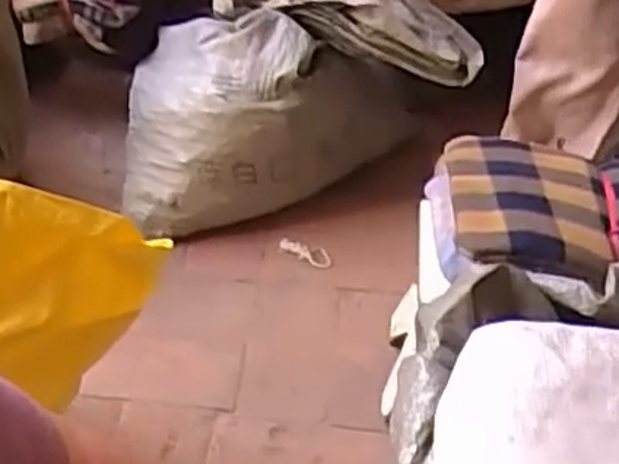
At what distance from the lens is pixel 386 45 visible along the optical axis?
1157 mm

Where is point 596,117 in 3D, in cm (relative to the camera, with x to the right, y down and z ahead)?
(38.1, -15.3, 120.9)

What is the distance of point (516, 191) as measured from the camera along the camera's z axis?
3.099 ft

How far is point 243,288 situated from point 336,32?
1.173ft

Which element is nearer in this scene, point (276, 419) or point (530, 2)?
point (276, 419)

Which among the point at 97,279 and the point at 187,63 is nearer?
the point at 97,279

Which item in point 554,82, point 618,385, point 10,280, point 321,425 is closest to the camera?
point 618,385

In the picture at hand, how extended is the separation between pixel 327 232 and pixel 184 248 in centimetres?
21.0

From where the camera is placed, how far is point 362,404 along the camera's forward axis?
43.07 inches

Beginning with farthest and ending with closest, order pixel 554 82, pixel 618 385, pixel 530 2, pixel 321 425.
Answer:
pixel 530 2 > pixel 554 82 > pixel 321 425 > pixel 618 385

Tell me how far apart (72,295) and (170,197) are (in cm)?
49.1

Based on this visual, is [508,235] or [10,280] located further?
[508,235]

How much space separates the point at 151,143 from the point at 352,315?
34.9 cm

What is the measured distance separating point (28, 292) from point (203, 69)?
52.9 cm

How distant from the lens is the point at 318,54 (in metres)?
1.16

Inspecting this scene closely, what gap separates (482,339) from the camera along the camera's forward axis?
1.846 feet

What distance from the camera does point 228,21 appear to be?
117.9 cm

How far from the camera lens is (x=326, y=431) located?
1.07m

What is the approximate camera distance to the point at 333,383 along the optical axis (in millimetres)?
1121

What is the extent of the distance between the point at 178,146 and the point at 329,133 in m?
0.20

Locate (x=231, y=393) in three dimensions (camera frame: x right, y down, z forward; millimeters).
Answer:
(-95, 196, 1095)

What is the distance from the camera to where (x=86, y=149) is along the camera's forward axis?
4.437 feet

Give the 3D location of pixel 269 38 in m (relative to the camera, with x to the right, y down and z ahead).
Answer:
(-0.051, -0.243, 1.128)
